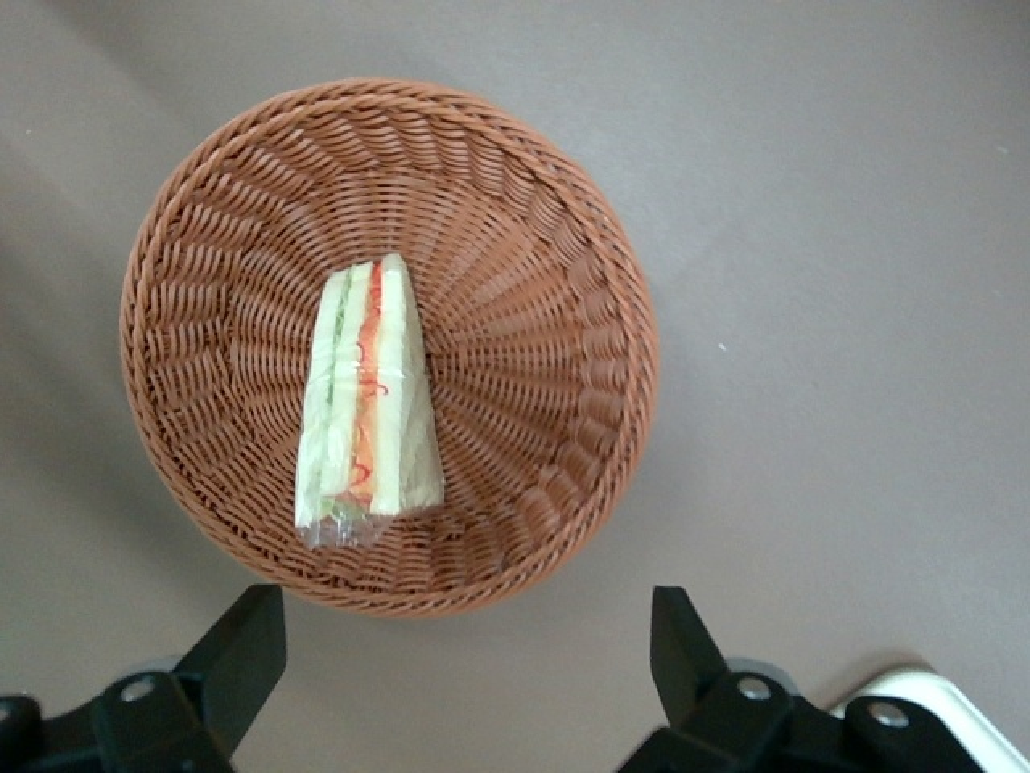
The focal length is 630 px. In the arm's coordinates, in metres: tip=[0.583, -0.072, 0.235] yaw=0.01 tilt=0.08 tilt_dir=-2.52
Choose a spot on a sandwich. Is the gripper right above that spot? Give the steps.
Sandwich: pixel (367, 408)
Spot straight below the gripper: (519, 406)
Gap right in the picture: about -0.067 m
Gap up in the picture: about 0.019 m
Picture right, in the arm's axes = (cos(yaw), sin(yaw)) = (cos(0.01), sin(0.01)) = (1.000, 0.010)
Picture up, in the arm's axes = (-sin(yaw), cos(yaw)) = (-0.010, 1.000)
Move = gap right * picture right + gap up * picture up = -0.067 * (1.000, 0.010) + 0.019 * (-0.010, 1.000) = (-0.067, 0.018) m
Goal = tip + move = (0.583, -0.072) + (-0.067, 0.018) = (0.516, -0.054) m
Length of the move = sqrt((-0.067)^2 + 0.018^2) = 0.069 m
Lined up (within 0.02 m)? 0.069 >= 0.02, so no
